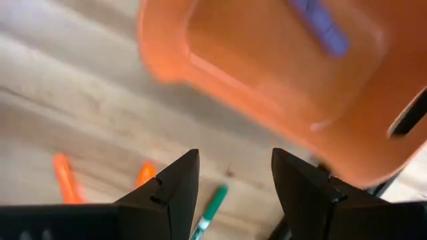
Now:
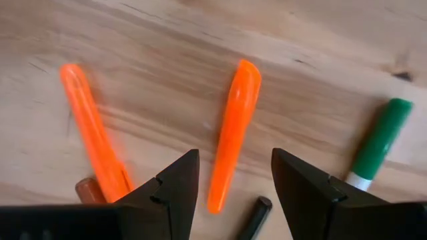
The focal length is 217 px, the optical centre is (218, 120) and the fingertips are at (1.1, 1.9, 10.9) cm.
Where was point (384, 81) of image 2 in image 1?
[219, 175]
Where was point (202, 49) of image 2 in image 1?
[127, 153]
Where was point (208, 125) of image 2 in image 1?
[129, 187]
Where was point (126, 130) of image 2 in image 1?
[85, 184]
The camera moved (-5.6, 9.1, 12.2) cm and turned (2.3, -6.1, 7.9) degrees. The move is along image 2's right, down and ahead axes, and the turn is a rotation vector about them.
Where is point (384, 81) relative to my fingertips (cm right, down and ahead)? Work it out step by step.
In image 1: (219, 175)
Lens distortion: small
Corrected for the turn = (219, 175) rotated by (-2.3, 6.1, -7.9) degrees = (251, 183)
Shift in x = 251 − 384 = -133 px
Pixels from centre = 251 − 218 = 33 px
Depth = (focal length × move right − pixels from centre × move ahead) ÷ shift = (217 × (-5.6) − 33 × 12.2) ÷ (-133) = (-1215.2 − 402.6) ÷ (-133) = -1617.8 ÷ (-133) = 12.2 cm
Right of the camera ≈ 9.5 cm
Down from the camera ≈ -2.2 cm
Offset = (right, down, depth) − fingertips = (9.5, -2.2, 12.2) − (1.1, 1.9, 10.9) = (8.4, -4.1, 1.3) cm
If I closed now, would that point be between the fingertips? no
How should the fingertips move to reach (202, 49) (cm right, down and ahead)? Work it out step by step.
In image 1: (127, 153)
Lens distortion: small
Corrected for the turn = (127, 153) rotated by (-2.3, 6.1, -7.9) degrees = (158, 171)
Shift in y = 171 − 49 = 122 px
Pixels from centre = 171 − 120 = 51 px
Depth = (focal length × move down − pixels from centre × move ahead) ÷ shift = (217 × 9.1 − 51 × 12.2) ÷ 122 = (1974.7 − 622.2) ÷ 122 = 1352.5 ÷ 122 = 11.1 cm
Right of the camera = (x − centre x) × depth ÷ focal length = (202 − 218) × 11.1 ÷ 217 = -0.8 cm
Down from the camera = (y − centre y) × depth ÷ focal length = (49 − 120) × 11.1 ÷ 217 = -3.6 cm
Offset = (right, down, depth) − fingertips = (-0.8, -3.6, 11.1) − (1.1, 1.9, 10.9) = (-1.9, -5.5, 0.2) cm
If I closed now, would that point be between the fingertips? no
